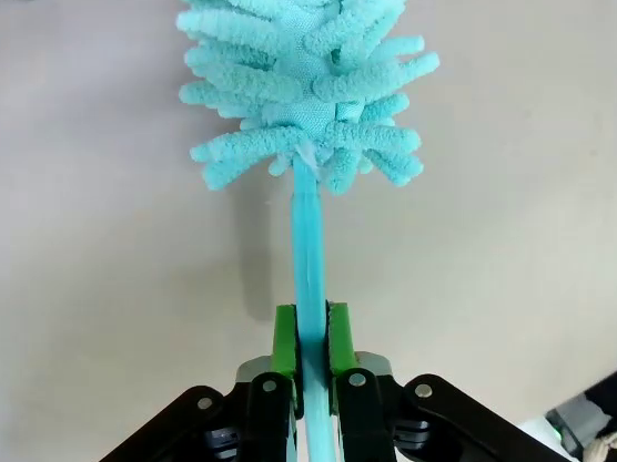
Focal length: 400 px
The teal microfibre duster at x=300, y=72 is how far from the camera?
about 105 millimeters
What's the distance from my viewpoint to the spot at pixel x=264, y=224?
about 204 millimeters
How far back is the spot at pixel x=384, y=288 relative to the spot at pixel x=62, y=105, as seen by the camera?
about 71 millimeters
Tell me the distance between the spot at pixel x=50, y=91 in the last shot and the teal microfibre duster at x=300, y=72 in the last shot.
about 136 millimeters
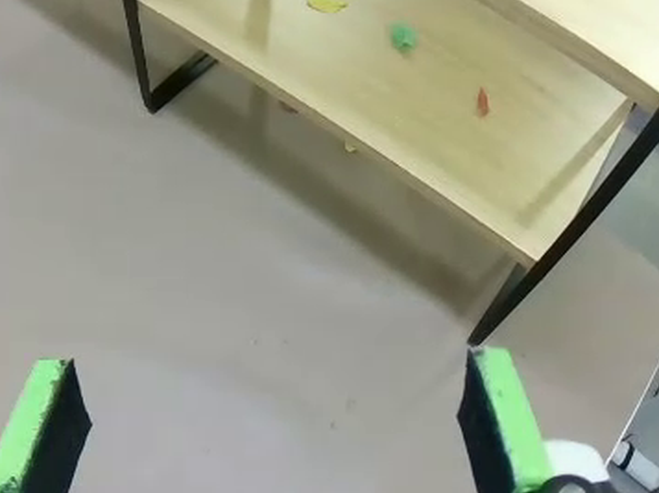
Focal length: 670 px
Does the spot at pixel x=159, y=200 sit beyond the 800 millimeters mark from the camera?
no
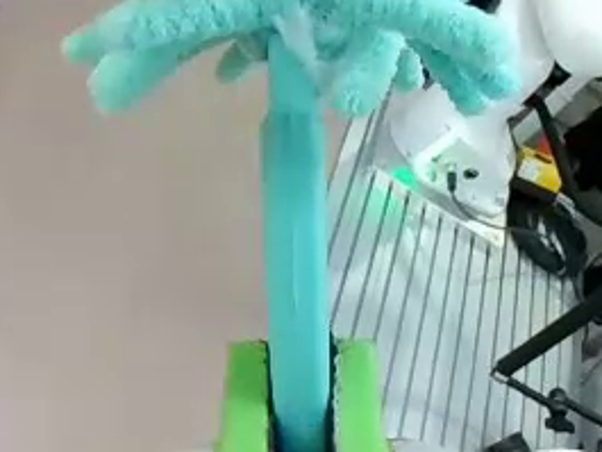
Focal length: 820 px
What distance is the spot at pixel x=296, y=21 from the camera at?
about 112 millimeters
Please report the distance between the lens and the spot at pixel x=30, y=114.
about 724 millimeters
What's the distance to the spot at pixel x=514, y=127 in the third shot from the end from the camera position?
about 220 millimeters
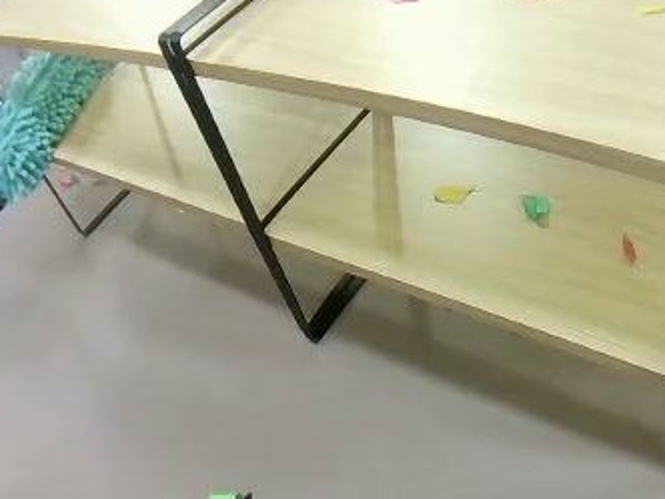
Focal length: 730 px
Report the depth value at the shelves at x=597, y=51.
about 395 millimeters
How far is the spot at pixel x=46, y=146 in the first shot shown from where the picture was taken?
about 166 millimeters
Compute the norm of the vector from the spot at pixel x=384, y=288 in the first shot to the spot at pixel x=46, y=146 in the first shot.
about 201 millimeters
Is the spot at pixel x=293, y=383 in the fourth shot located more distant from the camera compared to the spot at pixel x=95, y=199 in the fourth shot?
no
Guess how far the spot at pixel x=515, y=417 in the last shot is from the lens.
about 617 millimeters
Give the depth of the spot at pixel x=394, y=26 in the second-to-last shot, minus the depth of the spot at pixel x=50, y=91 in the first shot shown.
-44 millimeters
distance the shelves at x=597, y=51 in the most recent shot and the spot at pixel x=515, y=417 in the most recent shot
about 350 millimeters
